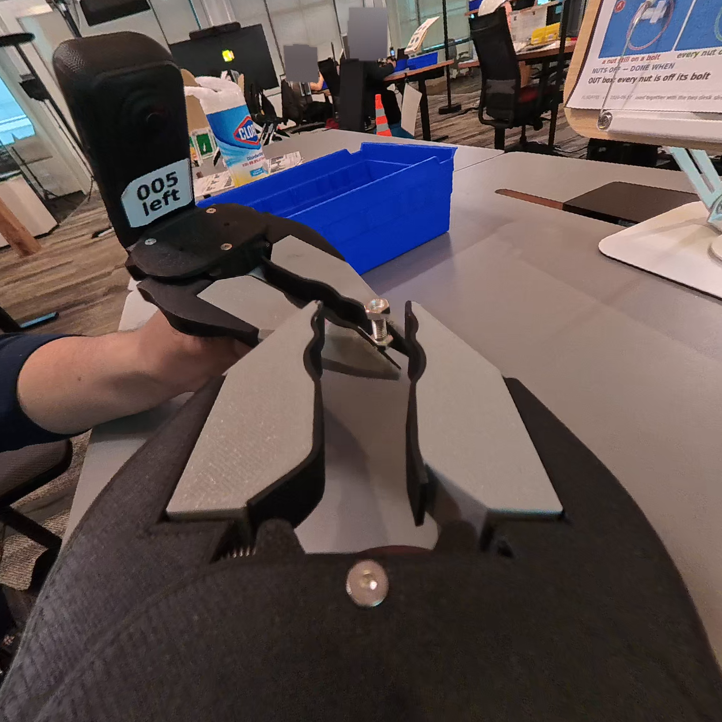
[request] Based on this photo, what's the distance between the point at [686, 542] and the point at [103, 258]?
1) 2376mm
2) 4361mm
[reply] 2
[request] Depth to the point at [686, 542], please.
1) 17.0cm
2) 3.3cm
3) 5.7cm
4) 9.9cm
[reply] 1
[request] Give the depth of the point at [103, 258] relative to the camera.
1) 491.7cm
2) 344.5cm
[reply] 2
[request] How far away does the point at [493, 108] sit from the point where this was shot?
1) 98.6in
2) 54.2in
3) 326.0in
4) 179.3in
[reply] 1
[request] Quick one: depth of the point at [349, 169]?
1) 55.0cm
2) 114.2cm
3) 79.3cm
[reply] 1
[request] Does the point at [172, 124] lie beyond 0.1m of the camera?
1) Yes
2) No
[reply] 1
